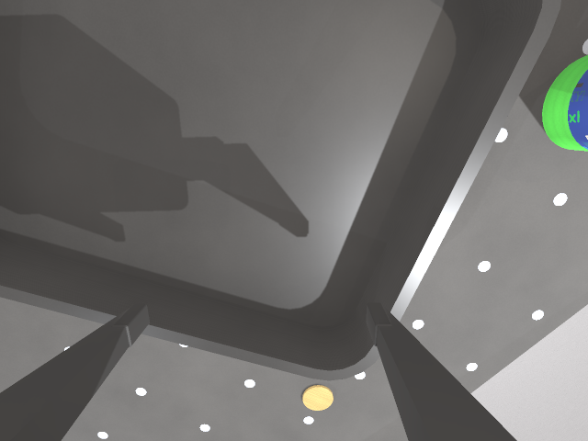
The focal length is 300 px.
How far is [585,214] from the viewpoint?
0.170 meters

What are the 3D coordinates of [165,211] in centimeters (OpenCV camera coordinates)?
(-7.1, -0.5, 16.4)

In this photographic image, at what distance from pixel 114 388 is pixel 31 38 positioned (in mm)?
213

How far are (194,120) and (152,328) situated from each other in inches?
4.15

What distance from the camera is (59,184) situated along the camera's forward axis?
159 mm

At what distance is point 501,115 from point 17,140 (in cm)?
22.6

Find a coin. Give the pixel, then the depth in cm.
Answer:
(318,398), 20.8 cm

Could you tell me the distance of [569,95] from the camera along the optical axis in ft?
0.452

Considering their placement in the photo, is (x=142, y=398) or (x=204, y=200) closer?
(x=204, y=200)

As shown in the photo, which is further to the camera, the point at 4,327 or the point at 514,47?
the point at 4,327

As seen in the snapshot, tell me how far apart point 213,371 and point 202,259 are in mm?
86

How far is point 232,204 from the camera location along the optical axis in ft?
0.536

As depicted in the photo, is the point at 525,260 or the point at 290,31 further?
the point at 525,260

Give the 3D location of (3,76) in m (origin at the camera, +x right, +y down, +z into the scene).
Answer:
(-0.140, -0.069, 0.143)

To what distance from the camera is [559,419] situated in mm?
1349

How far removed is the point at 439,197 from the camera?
0.133 m

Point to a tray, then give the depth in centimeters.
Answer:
(247, 160), 15.6 centimeters

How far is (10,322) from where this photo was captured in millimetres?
189

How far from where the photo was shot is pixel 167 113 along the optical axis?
0.149 meters
